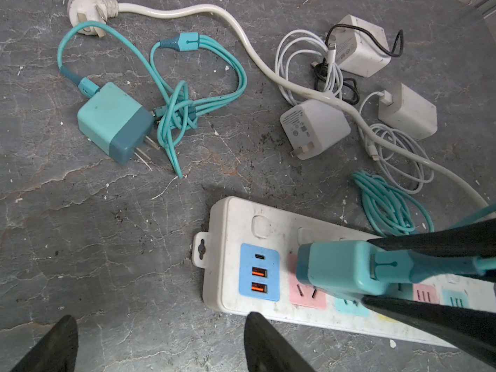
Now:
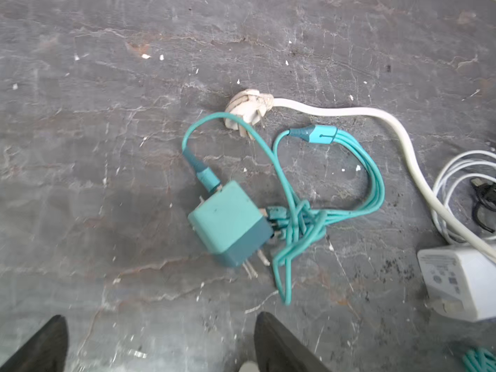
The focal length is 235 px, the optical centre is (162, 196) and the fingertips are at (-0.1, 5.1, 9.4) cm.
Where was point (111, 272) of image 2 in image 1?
[11, 193]
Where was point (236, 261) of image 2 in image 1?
[124, 147]
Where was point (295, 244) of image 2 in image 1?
[178, 126]
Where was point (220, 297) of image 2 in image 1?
[126, 192]
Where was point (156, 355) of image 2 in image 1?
[74, 254]
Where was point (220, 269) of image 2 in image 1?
[122, 169]
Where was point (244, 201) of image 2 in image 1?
[122, 95]
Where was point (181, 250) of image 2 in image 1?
[80, 160]
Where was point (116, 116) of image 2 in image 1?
out of view
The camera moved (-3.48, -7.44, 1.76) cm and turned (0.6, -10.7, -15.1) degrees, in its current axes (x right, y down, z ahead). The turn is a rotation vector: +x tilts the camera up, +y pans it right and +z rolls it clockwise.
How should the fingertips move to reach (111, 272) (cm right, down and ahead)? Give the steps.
In image 1: (11, 193)
Lens distortion: small
Corrected for the turn = (11, 193) rotated by (-0.6, 10.7, 15.1) degrees = (72, 165)
Shift in y = 165 − 272 = -107 px
Pixels from centre = 165 − 196 = -31 px
Depth = (focal length × move down − pixels from centre × move ahead) / shift = (235 × (-7.44) − (-31) × 1.76) / (-107) = (-1748.4 − (-54.56)) / (-107) = -1693.84 / (-107) = 15.8 cm
Right of the camera ≈ -3.4 cm
Down from the camera ≈ 4.8 cm
Offset = (right, down, depth) − fingertips = (-3.4, 4.8, 15.8) − (-0.1, 5.1, 9.4) = (-3.3, -0.3, 6.4) cm
Between the fingers? no
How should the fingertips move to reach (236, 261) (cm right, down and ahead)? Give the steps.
In image 1: (124, 147)
Lens distortion: small
Corrected for the turn = (124, 147) rotated by (-0.6, 10.7, 15.1) degrees = (181, 148)
Shift in y = 148 − 261 = -113 px
Pixels from centre = 148 − 196 = -48 px
Depth = (focal length × move down − pixels from centre × move ahead) / shift = (235 × (-7.44) − (-48) × 1.76) / (-113) = (-1748.4 − (-84.48)) / (-113) = -1663.92 / (-113) = 14.7 cm
Right of the camera ≈ 4.6 cm
Down from the camera ≈ 3.8 cm
Offset = (right, down, depth) − fingertips = (4.6, 3.8, 14.7) − (-0.1, 5.1, 9.4) = (4.7, -1.3, 5.3) cm
Between the fingers? no
